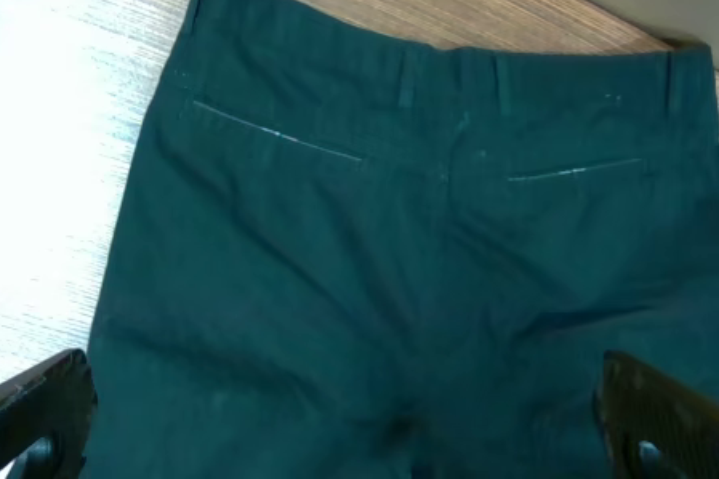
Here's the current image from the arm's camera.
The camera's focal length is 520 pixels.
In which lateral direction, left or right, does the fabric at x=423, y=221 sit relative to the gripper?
Right, no doubt.
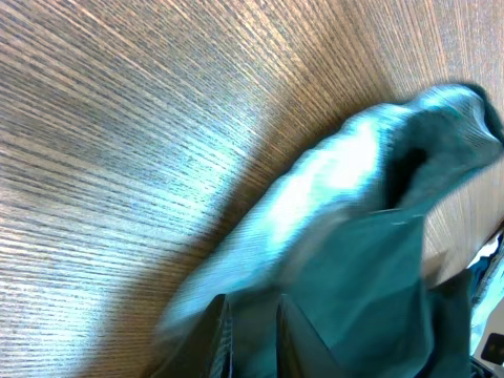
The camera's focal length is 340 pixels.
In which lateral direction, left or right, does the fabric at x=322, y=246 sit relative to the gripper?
Right, no doubt.
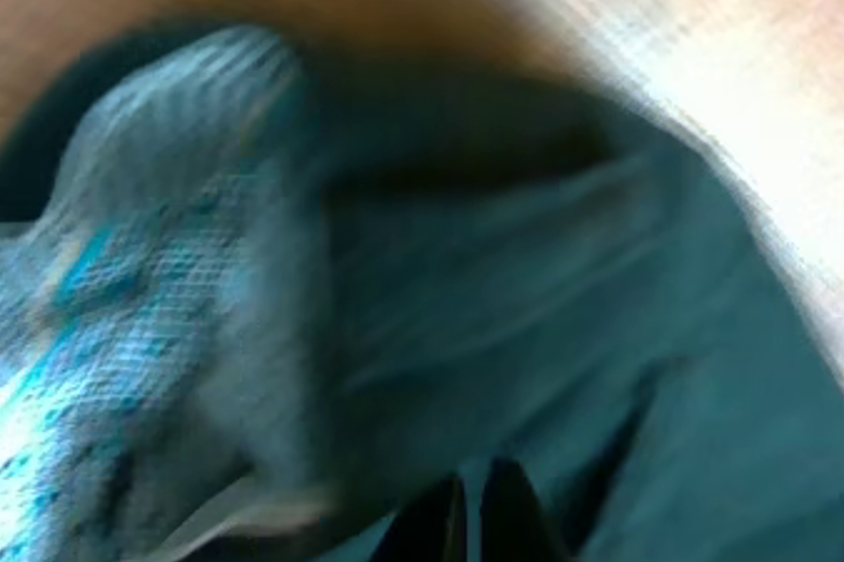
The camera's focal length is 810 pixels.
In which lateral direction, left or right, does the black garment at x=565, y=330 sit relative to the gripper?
Right, no doubt.
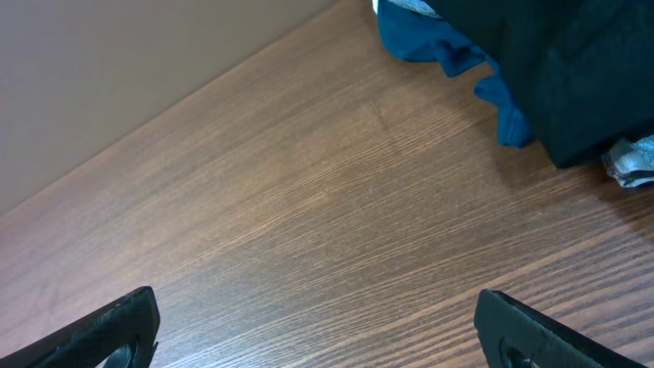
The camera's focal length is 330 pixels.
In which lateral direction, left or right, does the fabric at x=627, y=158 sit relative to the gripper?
Right, no doubt.
